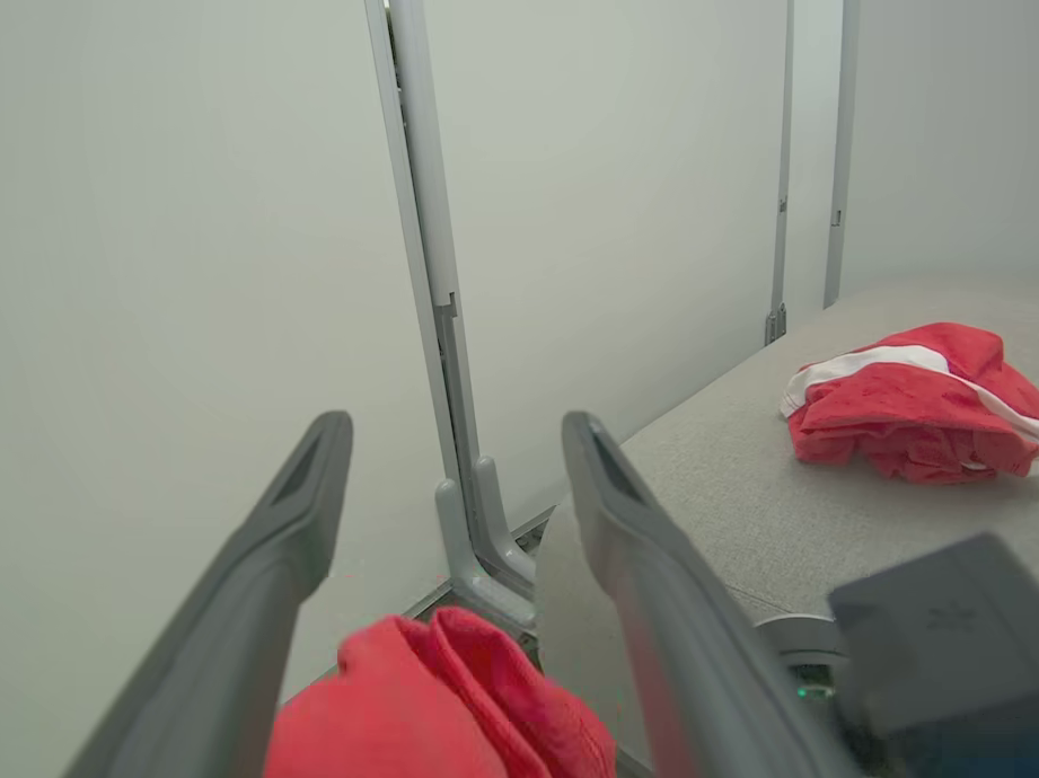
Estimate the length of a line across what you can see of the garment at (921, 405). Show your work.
Actual size ~ 13.0 cm
Edges: (915, 328), (927, 483)
Size in pixels = sqrt((927 - 915)**2 + (483 - 328)**2) = 155 px
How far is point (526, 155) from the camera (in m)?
0.79
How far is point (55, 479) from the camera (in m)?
0.48
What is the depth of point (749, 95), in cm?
118.2
